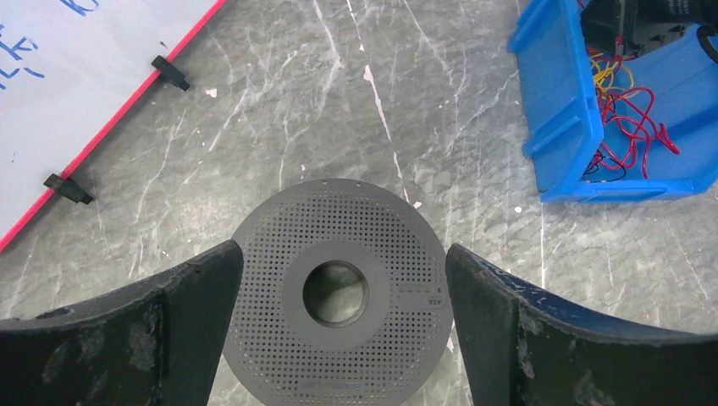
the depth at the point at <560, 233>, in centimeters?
39.7
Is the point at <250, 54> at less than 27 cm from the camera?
no
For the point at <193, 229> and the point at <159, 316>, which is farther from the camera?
point at <193, 229>
